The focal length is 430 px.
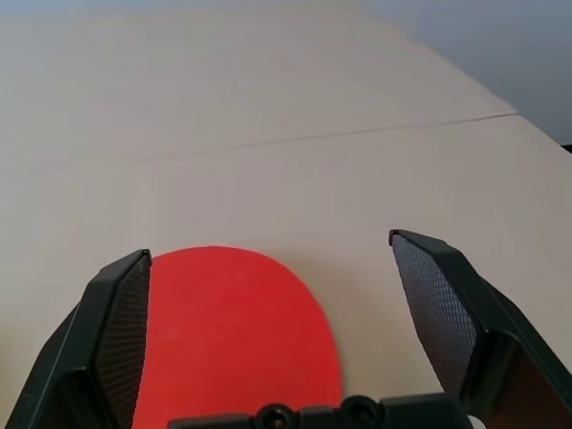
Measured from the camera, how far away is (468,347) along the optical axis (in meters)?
0.09

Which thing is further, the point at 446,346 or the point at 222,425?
the point at 446,346

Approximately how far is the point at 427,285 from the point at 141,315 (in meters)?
0.08

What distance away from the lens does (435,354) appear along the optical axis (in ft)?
0.35

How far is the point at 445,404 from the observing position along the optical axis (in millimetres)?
65

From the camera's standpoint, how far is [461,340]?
0.300ft

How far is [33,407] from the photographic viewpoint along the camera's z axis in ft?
0.24

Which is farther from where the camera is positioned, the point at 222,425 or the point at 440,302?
the point at 440,302

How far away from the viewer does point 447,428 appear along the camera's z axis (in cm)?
6.1

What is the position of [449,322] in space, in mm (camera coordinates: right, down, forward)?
(37, 24, 98)

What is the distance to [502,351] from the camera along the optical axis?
0.278ft

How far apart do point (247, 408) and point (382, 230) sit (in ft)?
0.56

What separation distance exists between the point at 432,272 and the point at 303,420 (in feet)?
0.19

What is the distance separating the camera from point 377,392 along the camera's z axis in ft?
0.78

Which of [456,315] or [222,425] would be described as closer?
[222,425]

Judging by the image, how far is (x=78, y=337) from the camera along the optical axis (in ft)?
0.29

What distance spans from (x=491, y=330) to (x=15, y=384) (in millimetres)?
242

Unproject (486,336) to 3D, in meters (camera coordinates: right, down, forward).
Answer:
(0.039, 0.024, 0.084)

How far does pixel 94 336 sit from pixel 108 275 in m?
0.02

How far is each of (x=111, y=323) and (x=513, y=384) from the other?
85 millimetres

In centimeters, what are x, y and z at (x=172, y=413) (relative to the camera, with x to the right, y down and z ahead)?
(-5.9, 10.3, 21.8)
